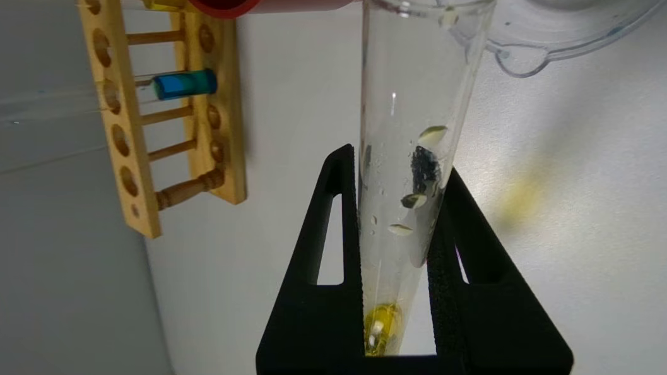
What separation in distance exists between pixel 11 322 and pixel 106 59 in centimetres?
37.9

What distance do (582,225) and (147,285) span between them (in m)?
0.56

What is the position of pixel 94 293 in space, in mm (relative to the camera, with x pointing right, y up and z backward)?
(-300, -132, -528)

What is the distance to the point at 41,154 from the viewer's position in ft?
1.42

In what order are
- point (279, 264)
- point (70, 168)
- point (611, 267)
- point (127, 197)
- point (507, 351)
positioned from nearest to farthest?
point (507, 351) → point (611, 267) → point (127, 197) → point (279, 264) → point (70, 168)

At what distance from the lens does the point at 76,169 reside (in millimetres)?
463

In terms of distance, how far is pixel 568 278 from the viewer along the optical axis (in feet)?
0.65

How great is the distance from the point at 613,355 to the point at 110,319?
573 mm

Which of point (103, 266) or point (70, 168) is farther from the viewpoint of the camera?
point (103, 266)

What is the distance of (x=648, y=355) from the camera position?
0.18 metres

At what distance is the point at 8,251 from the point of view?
1.445 ft

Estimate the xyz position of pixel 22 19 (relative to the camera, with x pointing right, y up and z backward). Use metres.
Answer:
(-0.285, 0.154, -0.379)

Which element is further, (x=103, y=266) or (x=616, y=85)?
(x=103, y=266)

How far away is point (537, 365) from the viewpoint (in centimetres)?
6.4

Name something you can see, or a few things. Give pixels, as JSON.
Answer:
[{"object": "squat clear glass beaker", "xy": [584, 5]}, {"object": "slim clear yellow-tipped test tube", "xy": [417, 137]}]

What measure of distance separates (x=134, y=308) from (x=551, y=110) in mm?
586

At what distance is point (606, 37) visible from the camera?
0.15 m

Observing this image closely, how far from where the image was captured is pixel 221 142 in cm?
33.1
